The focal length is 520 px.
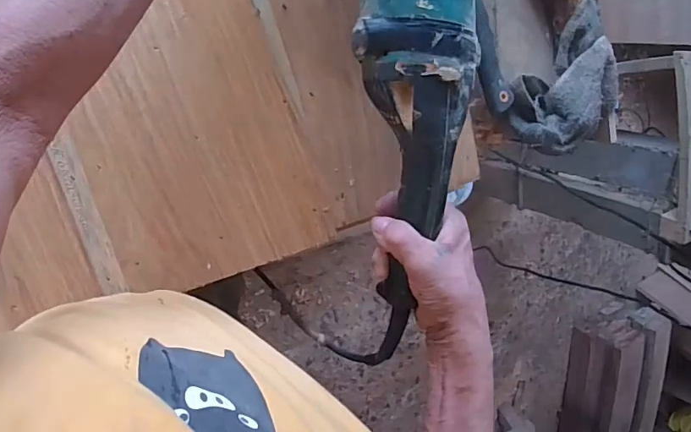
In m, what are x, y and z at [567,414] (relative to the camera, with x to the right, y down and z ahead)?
(1.029, 0.802, 2.020)

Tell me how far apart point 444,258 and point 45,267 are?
14.01 inches

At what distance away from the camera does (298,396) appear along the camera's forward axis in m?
0.296

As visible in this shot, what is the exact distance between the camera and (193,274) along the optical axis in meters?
0.480

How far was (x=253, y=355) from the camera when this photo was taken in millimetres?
328

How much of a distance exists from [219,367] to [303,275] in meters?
1.183

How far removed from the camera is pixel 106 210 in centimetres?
43.6

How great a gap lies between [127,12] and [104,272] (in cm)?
27.5

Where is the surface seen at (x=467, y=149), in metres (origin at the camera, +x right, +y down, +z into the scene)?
(0.140, -0.074, 0.572)

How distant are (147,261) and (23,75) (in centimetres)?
27.8

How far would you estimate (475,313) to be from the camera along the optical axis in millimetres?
421

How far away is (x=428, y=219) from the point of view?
42.8 centimetres

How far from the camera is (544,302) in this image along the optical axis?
182.0cm

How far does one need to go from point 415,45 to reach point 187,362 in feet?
0.929

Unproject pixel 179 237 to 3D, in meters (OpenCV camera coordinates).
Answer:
(-0.154, 0.020, 0.466)

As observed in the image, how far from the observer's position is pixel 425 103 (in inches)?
15.74

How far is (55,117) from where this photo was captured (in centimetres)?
24.4
